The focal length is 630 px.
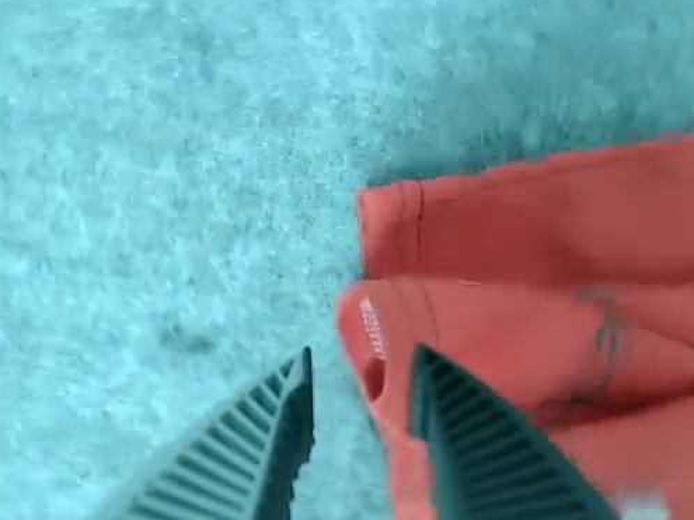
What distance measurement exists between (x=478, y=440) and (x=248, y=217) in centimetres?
13.3

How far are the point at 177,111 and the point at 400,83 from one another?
0.241ft

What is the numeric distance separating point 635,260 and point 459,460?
0.444 ft

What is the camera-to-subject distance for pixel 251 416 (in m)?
0.10

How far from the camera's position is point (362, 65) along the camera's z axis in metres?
0.21

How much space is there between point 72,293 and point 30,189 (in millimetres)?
37

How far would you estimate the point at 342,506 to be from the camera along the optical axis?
223mm

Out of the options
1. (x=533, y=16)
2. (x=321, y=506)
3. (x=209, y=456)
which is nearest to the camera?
(x=209, y=456)

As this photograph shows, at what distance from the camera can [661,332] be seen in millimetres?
191

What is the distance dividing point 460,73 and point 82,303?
5.80 inches

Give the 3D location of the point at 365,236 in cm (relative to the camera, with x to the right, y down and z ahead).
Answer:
(0.6, -0.8, 20.5)

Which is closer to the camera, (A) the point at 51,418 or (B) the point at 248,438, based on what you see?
(B) the point at 248,438

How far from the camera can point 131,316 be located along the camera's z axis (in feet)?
0.71

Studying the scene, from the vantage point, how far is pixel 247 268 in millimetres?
214

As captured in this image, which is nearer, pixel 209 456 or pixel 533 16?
pixel 209 456

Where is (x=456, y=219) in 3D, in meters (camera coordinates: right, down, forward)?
(0.035, -0.013, 0.202)

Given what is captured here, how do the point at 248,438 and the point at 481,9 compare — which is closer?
the point at 248,438

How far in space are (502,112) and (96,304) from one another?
0.15m

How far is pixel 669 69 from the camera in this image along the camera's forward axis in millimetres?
204

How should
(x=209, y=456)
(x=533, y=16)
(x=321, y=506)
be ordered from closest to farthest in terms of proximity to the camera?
1. (x=209, y=456)
2. (x=533, y=16)
3. (x=321, y=506)

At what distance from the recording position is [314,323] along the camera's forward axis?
21.5cm

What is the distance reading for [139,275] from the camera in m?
0.21

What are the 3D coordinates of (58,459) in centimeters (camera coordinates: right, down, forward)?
(-10.0, 6.9, 22.3)
